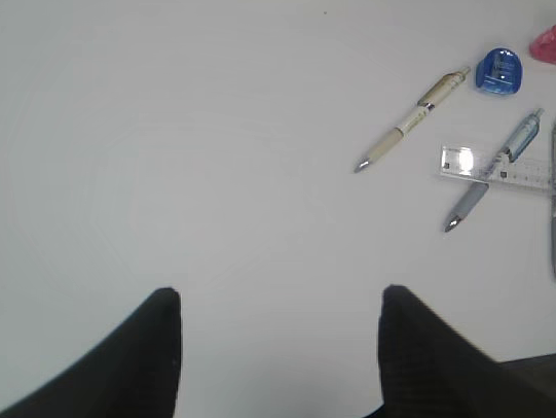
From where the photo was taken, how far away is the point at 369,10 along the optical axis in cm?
48.1

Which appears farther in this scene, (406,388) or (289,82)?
(289,82)

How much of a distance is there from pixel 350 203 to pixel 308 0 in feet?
0.661

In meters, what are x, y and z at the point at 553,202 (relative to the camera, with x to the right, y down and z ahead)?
(0.241, -0.006, 0.450)

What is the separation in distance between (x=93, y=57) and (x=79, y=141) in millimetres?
81

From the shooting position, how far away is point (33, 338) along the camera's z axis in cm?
40.3

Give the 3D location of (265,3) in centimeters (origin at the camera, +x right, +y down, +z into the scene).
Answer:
(-1.2, -19.6, 47.7)

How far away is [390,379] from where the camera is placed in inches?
4.41

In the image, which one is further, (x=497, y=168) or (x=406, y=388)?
(x=497, y=168)

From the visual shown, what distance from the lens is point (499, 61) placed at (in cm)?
45.9

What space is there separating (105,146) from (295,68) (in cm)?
18.5

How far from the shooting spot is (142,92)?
0.451 meters

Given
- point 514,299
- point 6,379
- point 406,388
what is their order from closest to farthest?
point 406,388 < point 6,379 < point 514,299

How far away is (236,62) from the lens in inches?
18.20

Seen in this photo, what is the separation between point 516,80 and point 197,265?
1.072ft

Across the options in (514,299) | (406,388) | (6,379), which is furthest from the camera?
(514,299)

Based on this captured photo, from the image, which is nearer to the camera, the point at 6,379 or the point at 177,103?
the point at 6,379

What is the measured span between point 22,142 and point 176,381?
38.8cm

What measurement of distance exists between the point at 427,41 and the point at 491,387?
1.488 ft

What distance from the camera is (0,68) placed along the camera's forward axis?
0.448 m

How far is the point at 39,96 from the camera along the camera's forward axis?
444 mm

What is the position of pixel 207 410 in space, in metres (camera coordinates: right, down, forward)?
(-0.055, 0.155, 0.400)

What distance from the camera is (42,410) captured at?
72mm
